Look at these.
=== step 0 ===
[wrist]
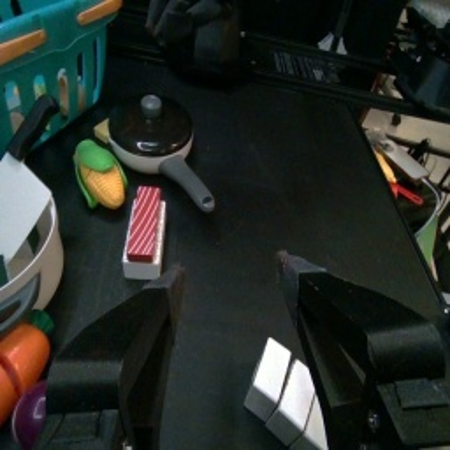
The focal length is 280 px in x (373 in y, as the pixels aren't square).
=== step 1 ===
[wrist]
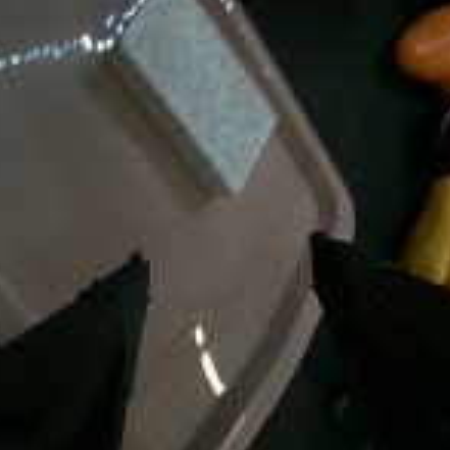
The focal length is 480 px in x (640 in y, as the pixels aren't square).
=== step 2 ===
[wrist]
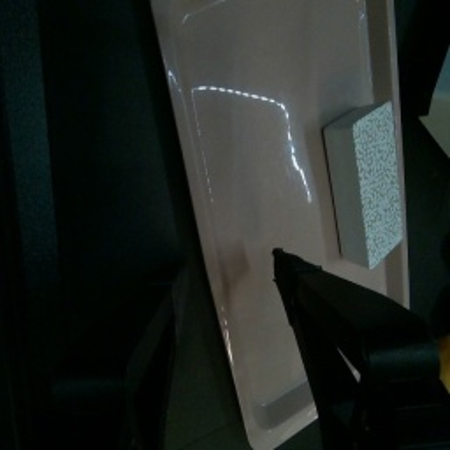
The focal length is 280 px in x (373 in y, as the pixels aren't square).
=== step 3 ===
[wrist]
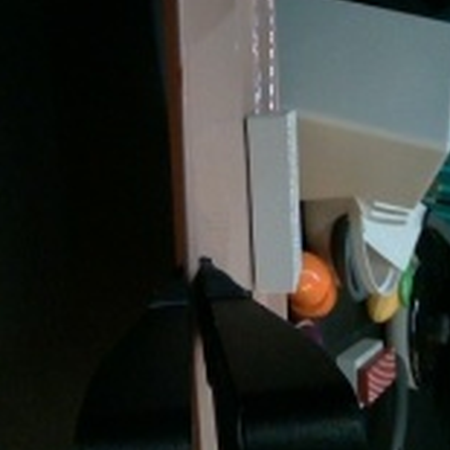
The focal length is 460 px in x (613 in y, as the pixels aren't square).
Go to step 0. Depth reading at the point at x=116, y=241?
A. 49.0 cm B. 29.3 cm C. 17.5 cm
B
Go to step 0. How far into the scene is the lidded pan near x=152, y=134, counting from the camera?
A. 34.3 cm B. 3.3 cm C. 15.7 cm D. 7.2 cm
A
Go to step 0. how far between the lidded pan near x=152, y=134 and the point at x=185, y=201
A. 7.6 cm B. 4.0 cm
A
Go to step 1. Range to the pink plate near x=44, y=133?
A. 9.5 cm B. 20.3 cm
B
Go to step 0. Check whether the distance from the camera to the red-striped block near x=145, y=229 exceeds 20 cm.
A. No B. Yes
B
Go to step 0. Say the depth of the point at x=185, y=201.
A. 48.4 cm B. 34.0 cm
B
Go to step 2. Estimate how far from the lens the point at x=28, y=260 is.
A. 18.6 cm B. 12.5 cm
B
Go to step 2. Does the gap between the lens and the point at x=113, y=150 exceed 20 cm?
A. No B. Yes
A
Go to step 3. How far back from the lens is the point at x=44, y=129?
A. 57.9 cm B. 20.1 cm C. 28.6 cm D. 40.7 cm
B
